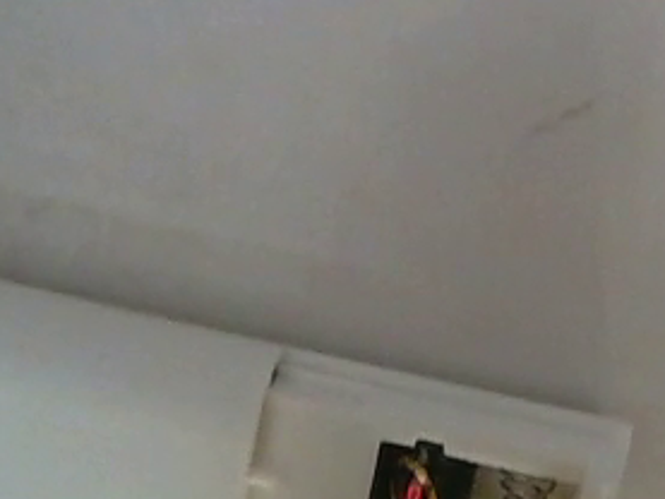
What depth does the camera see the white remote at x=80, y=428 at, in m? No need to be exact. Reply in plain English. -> Looking through the camera, the white remote at x=80, y=428 is about 0.10 m away.
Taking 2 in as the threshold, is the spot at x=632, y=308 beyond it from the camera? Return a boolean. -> true
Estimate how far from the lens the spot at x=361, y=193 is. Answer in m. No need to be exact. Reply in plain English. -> From where the picture was taken, the spot at x=361, y=193 is about 0.11 m away.
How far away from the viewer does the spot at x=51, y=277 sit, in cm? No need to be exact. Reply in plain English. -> From the lens, the spot at x=51, y=277 is about 12 cm away.
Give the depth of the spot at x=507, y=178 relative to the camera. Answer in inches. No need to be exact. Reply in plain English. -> The distance between the lens and the spot at x=507, y=178 is 4 in.
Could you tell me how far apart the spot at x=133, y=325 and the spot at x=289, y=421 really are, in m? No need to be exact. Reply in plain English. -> The actual distance between the spot at x=133, y=325 and the spot at x=289, y=421 is close to 0.02 m.
